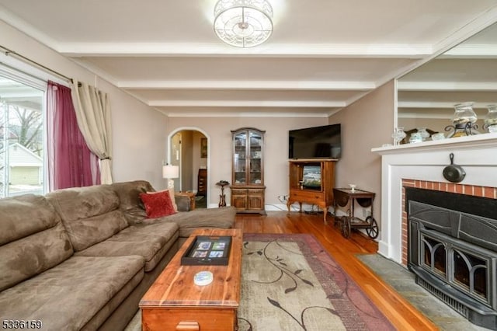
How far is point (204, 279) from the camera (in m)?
1.215
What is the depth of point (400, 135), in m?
2.445
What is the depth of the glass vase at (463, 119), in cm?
173.3
